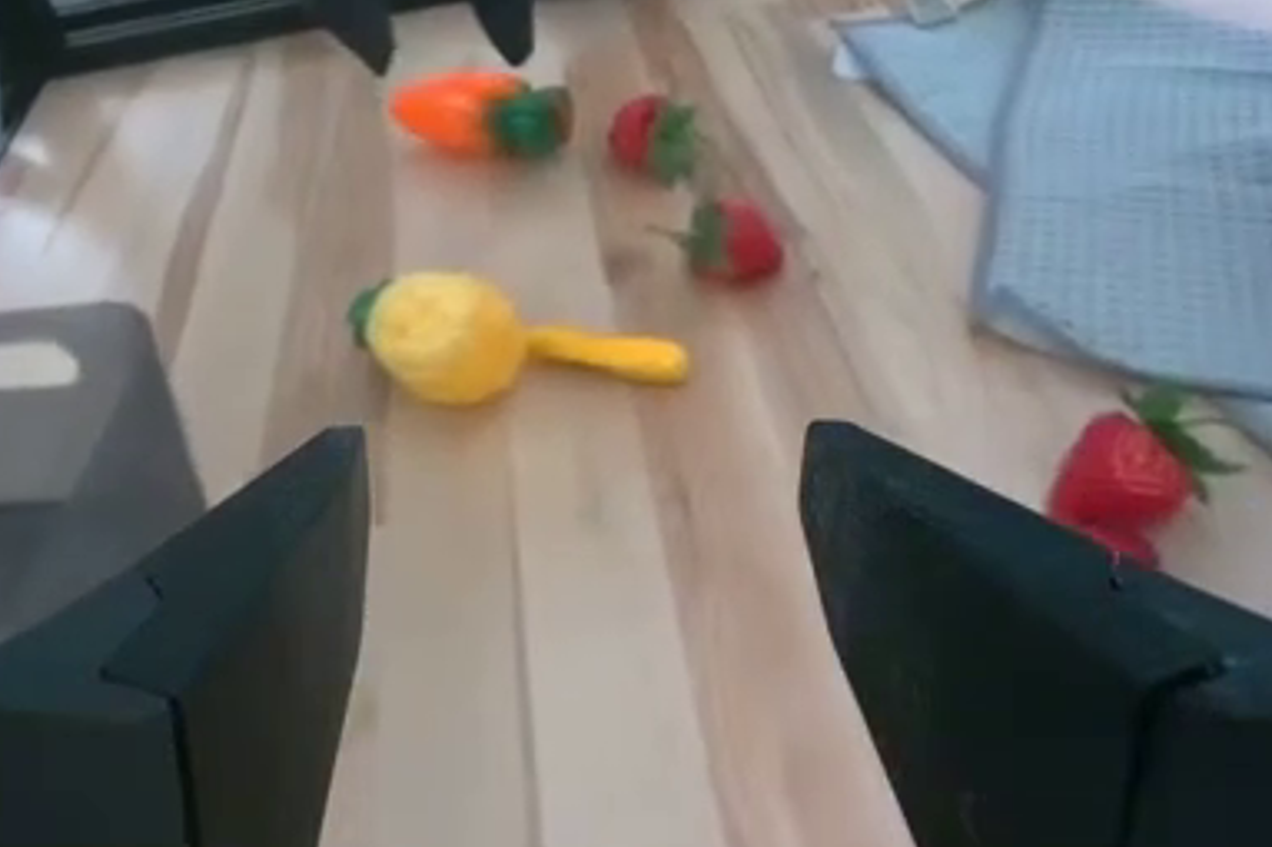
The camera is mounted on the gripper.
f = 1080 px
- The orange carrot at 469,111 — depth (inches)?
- 19.8 inches
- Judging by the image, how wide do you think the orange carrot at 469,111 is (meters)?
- 0.039 meters
